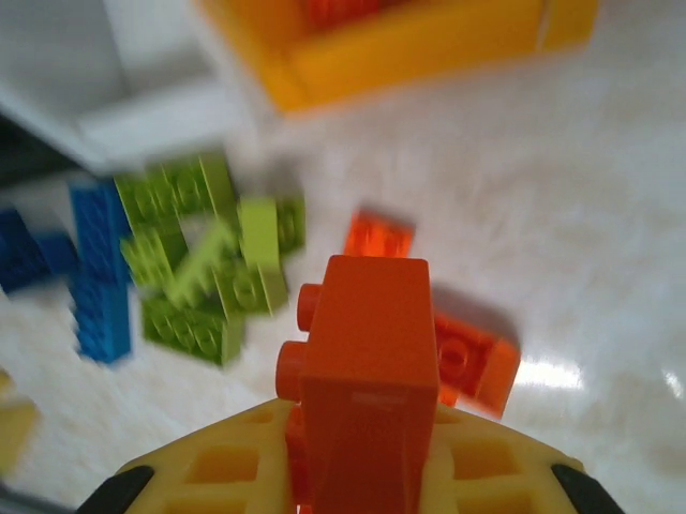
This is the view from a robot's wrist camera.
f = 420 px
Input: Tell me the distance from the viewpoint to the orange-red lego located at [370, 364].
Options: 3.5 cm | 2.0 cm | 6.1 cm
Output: 6.1 cm
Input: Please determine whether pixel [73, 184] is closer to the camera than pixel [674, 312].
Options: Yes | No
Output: No
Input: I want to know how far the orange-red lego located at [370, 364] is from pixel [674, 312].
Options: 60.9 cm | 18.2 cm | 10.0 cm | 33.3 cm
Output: 18.2 cm
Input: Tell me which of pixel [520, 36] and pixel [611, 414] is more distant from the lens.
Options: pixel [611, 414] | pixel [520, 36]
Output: pixel [611, 414]
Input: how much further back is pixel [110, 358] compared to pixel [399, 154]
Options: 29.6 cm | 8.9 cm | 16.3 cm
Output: 8.9 cm
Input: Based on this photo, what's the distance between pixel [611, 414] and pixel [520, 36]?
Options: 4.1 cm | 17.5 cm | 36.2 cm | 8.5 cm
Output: 17.5 cm
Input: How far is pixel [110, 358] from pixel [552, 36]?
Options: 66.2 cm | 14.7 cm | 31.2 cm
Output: 31.2 cm
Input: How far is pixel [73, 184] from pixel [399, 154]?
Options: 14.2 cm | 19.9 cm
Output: 19.9 cm
